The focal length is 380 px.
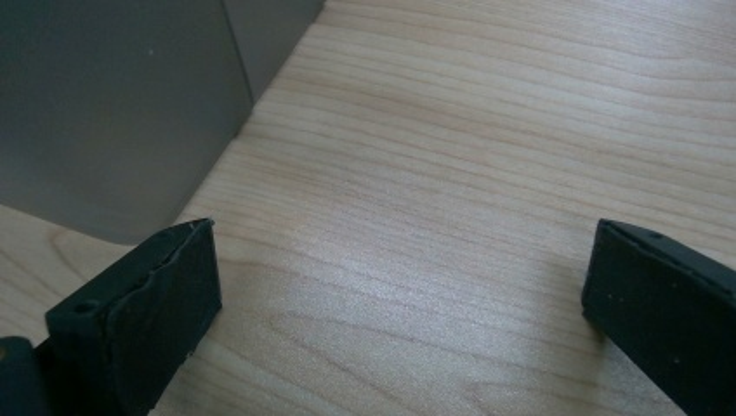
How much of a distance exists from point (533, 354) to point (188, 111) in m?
0.10

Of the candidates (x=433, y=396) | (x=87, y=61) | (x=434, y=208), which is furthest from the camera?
(x=434, y=208)

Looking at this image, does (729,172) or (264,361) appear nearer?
(264,361)

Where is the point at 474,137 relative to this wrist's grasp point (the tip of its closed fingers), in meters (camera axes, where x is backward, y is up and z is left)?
(-0.006, 0.028, -0.025)

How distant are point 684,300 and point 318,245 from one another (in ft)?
0.25

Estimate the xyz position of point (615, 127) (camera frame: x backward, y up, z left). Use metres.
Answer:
(-0.120, 0.026, -0.080)

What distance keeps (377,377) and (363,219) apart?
0.04 metres

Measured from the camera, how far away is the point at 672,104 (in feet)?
0.41

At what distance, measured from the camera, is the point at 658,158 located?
115 millimetres

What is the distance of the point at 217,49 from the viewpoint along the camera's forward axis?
91 millimetres

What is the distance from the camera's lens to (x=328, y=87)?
128 millimetres

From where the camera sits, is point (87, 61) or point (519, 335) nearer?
point (87, 61)

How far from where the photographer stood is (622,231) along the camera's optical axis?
0.07m

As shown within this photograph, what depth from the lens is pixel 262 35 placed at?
0.11 meters

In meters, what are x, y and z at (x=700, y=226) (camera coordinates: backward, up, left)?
(-0.104, -0.005, -0.093)

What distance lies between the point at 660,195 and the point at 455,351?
3.03 inches

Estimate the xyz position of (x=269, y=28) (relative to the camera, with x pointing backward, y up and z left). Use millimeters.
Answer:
(-111, 53, 29)

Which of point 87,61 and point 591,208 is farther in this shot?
point 591,208

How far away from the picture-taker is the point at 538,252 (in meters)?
0.10

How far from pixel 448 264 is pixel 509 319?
2.0 centimetres

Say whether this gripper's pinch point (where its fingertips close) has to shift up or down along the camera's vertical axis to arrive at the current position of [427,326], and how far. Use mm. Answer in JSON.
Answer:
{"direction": "down", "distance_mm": 22}

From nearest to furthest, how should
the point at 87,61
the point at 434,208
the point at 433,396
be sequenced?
1. the point at 87,61
2. the point at 433,396
3. the point at 434,208

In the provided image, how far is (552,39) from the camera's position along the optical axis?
13.9cm

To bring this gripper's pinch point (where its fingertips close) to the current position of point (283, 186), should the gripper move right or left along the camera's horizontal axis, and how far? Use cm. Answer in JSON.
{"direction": "left", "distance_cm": 3.3}

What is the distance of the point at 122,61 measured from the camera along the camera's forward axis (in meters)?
0.07

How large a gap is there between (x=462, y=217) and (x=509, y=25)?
0.281 feet

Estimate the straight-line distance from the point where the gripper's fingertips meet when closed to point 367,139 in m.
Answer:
0.03
